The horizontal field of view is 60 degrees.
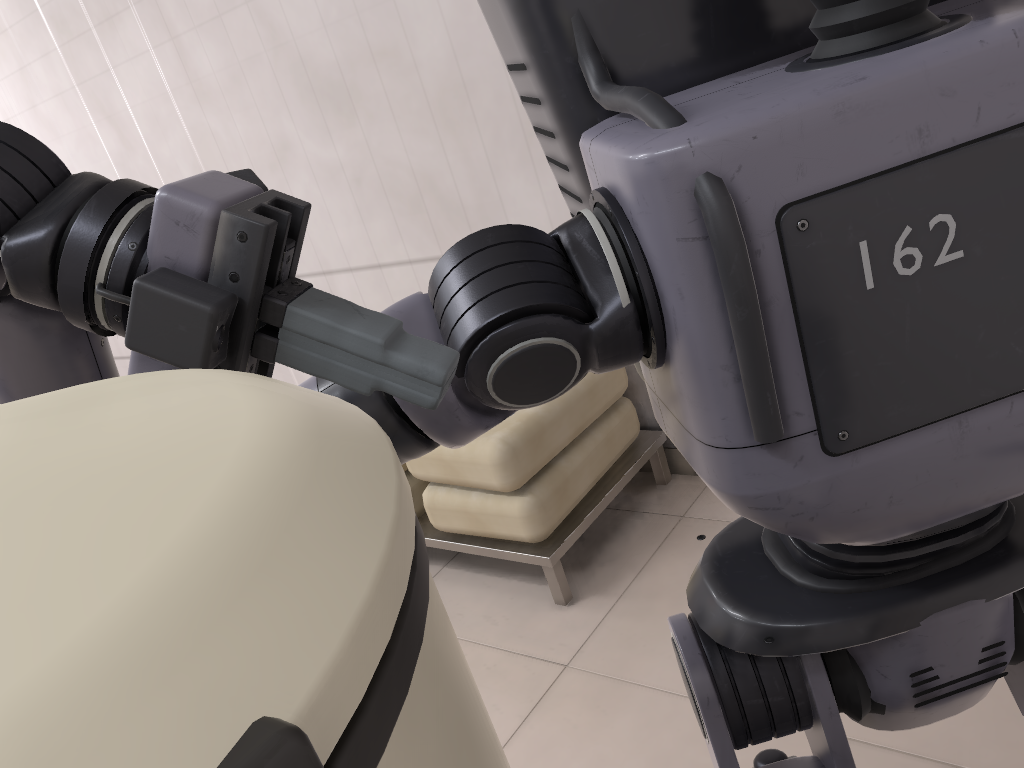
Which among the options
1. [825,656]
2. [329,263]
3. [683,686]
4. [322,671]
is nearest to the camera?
[322,671]

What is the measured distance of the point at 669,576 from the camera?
219.7cm

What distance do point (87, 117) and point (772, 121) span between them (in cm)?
378.1

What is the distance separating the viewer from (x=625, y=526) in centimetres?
246.3

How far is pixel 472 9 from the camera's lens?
2.293 metres

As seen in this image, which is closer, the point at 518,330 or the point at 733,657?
the point at 518,330

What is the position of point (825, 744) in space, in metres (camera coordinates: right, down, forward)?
(0.264, 0.303, 0.742)

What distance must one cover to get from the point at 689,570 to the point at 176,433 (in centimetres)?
214.0

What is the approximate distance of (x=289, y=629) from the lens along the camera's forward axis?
0.121 metres

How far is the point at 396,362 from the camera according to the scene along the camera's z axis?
1.225 feet

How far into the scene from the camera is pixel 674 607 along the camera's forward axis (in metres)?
2.083

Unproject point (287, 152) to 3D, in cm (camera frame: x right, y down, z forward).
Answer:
(-75.8, -78.2, 297.8)

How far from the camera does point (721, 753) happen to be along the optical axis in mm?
733

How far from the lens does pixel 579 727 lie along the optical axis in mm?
1828

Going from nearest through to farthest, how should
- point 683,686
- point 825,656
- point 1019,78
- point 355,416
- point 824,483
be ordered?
point 355,416, point 1019,78, point 824,483, point 825,656, point 683,686

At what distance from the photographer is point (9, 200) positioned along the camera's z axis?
0.370 meters

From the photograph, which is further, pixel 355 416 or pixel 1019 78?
pixel 1019 78

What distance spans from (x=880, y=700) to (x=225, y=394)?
27.70 inches

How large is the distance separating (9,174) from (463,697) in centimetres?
32.3

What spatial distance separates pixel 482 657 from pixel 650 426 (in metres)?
0.866

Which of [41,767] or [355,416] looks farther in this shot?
[355,416]

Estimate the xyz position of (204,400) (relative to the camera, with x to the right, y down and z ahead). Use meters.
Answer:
(-0.064, 0.003, 0.184)

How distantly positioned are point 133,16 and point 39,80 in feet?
2.754
